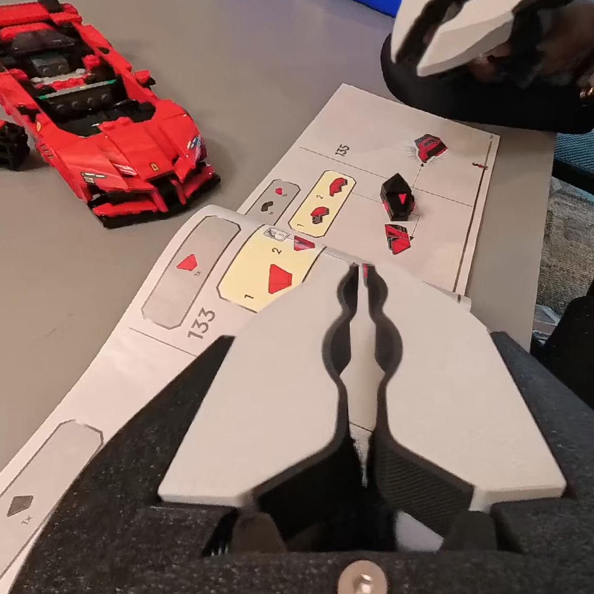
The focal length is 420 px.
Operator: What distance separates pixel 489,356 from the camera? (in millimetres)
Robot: 83 millimetres or so.
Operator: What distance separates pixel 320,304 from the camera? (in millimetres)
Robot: 106 millimetres or so.
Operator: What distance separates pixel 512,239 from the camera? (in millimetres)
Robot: 232 millimetres or so.
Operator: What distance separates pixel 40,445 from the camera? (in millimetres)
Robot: 159 millimetres or so.
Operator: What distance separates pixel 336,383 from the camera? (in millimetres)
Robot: 83 millimetres or so.
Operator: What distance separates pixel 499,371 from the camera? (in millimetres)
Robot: 80 millimetres or so.
